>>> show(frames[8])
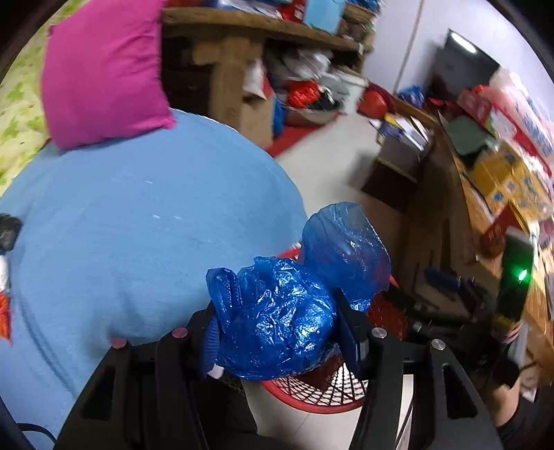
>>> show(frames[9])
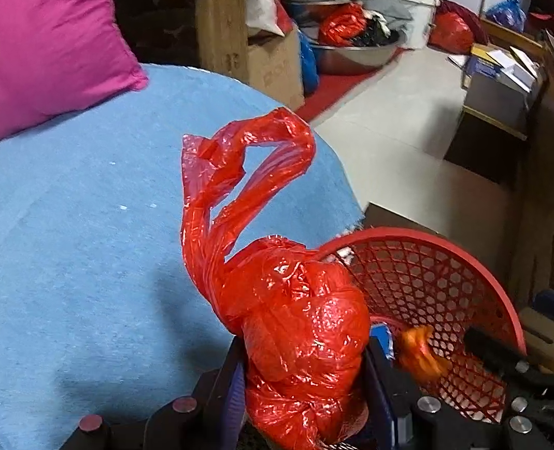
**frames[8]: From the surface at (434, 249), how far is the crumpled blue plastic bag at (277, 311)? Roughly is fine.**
The crumpled blue plastic bag at (277, 311) lies at a distance from the surface at (434, 249) of about 452 mm.

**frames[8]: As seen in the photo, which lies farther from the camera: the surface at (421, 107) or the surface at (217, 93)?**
When the surface at (421, 107) and the surface at (217, 93) are compared by camera distance, the farther is the surface at (421, 107).

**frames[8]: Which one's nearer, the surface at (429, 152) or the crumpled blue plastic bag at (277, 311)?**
Checking the surface at (429, 152) against the crumpled blue plastic bag at (277, 311), the one with less depth is the crumpled blue plastic bag at (277, 311).

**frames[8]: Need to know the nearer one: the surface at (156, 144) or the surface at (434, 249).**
Of the two, the surface at (156, 144) and the surface at (434, 249), the one nearest the camera is the surface at (156, 144).

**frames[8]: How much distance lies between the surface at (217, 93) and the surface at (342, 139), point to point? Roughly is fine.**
The surface at (342, 139) lies at a distance from the surface at (217, 93) of about 969 mm.

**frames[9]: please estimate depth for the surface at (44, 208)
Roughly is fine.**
In camera coordinates, the surface at (44, 208) has a depth of 247 mm.

